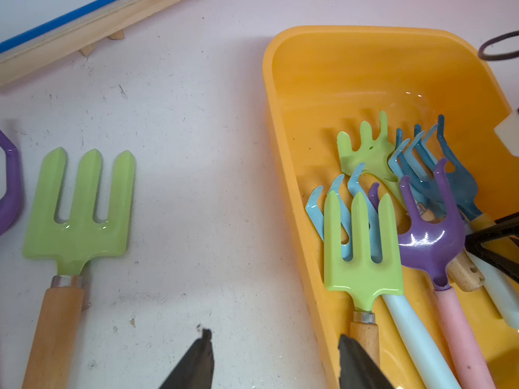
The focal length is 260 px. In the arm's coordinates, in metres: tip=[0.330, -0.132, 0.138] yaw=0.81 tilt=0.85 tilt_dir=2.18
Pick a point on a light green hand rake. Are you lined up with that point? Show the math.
Light green hand rake: at (74, 241)
Where the gripper would land if it went straight down: (239, 330)
Gap right in the picture ~ -0.131 m
Gap up in the picture ~ 0.062 m
Picture right, in the arm's axes = (cos(yaw), sin(yaw)) = (cos(0.81), sin(0.81)) = (0.689, 0.724)
Picture up, in the arm's axes = (-sin(yaw), cos(yaw)) = (-0.724, 0.689)
Move = gap right * picture right + gap up * picture up = -0.131 * (0.689, 0.724) + 0.062 * (-0.724, 0.689) = (-0.135, -0.052) m
Target = tip + move = (0.330, -0.132) + (-0.135, -0.052) = (0.195, -0.184) m
Length of the move = sqrt((-0.135)**2 + (-0.052)**2) = 0.145 m
Lined up (within 0.02 m)? 0.145 >= 0.02, so no
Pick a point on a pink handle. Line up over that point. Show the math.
Pink handle: at (473, 373)
Where the gripper would land if it went straight down: (239, 330)
Gap right in the picture ~ 0.195 m
Gap up in the picture ~ -0.032 m
Picture right, in the arm's axes = (cos(yaw), sin(yaw)) = (cos(0.81), sin(0.81)) = (0.689, 0.724)
Picture up, in the arm's axes = (-sin(yaw), cos(yaw)) = (-0.724, 0.689)
Move = gap right * picture right + gap up * picture up = 0.195 * (0.689, 0.724) + (-0.032) * (-0.724, 0.689) = (0.158, 0.119) m
Target = tip + move = (0.330, -0.132) + (0.158, 0.119) = (0.488, -0.013) m
Length of the move = sqrt(0.158**2 + 0.119**2) = 0.198 m
Lined up before moving (within 0.02 m)? 0.198 >= 0.02, so no
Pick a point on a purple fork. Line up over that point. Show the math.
Purple fork: at (432, 242)
Where the gripper would land if it went straight down: (239, 330)
Gap right in the picture ~ 0.174 m
Gap up in the picture ~ 0.069 m
Picture right, in the arm's axes = (cos(yaw), sin(yaw)) = (cos(0.81), sin(0.81)) = (0.689, 0.724)
Picture up, in the arm's axes = (-sin(yaw), cos(yaw)) = (-0.724, 0.689)
Move = gap right * picture right + gap up * picture up = 0.174 * (0.689, 0.724) + 0.069 * (-0.724, 0.689) = (0.070, 0.174) m
Target = tip + move = (0.330, -0.132) + (0.070, 0.174) = (0.400, 0.042) m
Length of the move = sqrt(0.070**2 + 0.174**2) = 0.188 m
Lined up before moving (within 0.02 m)? 0.188 >= 0.02, so no
